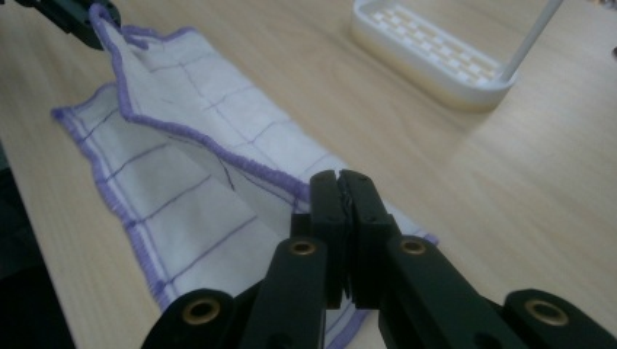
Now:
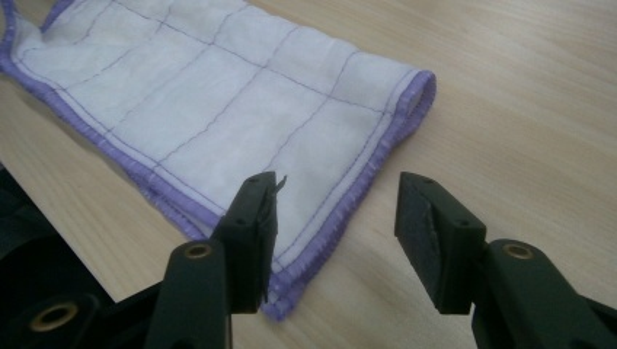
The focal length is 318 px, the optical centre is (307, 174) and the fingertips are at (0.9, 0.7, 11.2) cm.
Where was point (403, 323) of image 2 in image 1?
out of view
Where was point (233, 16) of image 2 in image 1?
[276, 126]
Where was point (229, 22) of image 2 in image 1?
[271, 129]
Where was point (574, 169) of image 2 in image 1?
out of view
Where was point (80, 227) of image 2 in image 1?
[81, 303]
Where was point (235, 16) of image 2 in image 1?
[277, 126]
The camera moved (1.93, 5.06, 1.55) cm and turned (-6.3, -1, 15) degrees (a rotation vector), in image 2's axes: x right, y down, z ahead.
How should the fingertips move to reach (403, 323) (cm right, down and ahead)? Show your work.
In image 1: out of view, so can't triangulate
Depth by eye ≈ 12.2 cm
Right of the camera = (x - centre x) × depth / focal length = (403 - 307) × 12.2 / 318 = 3.7 cm
Down from the camera = (y - centre y) × depth / focal length = (323 - 174) × 12.2 / 318 = 5.7 cm
Offset = (right, down, depth) - fingertips = (3.7, 5.7, 12.2) - (0.9, 0.7, 11.2) = (2.8, 5.0, 1.0) cm
If I closed now, would that point be between the fingertips? no
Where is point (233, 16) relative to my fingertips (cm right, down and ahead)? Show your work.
In image 1: (276, 126)
Lens distortion: small
Without the rotation = (276, 126) rotated by (6.3, 1, -15) degrees = (265, 99)
Parallax in y = 99 - 16 = 83 px
Pixels from centre = 99 - 174 = -75 px
Depth = (focal length × move down - pixels from centre × move ahead) / parallax = (318 × 5.06 - (-75) × 1.55) / 83 = (1609.08 - (-116.25)) / 83 = 1725.33 / 83 = 20.8 cm
Right of the camera = (x - centre x) × depth / focal length = (233 - 307) × 20.8 / 318 = -4.8 cm
Down from the camera = (y - centre y) × depth / focal length = (16 - 174) × 20.8 / 318 = -10.3 cm
Offset = (right, down, depth) - fingertips = (-4.8, -10.3, 20.8) - (0.9, 0.7, 11.2) = (-5.7, -11.0, 9.6) cm
If I closed now, would that point be between the fingertips? no
